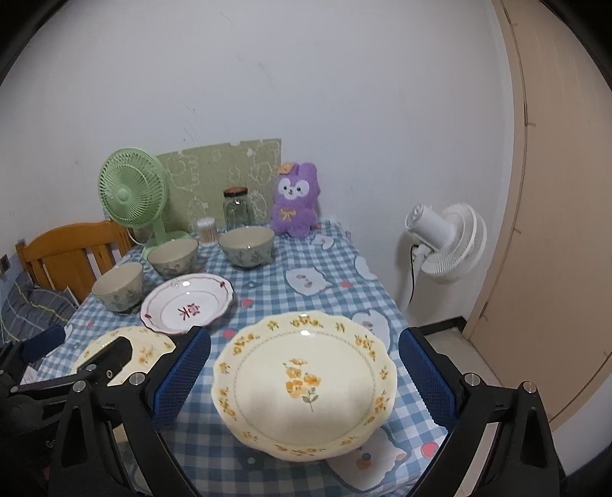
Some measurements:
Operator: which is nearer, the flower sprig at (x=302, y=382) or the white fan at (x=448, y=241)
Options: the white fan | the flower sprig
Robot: the flower sprig
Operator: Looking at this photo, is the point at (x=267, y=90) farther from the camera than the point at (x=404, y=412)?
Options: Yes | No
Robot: Yes
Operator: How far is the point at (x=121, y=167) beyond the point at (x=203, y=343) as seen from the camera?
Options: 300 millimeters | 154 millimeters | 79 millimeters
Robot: 300 millimeters
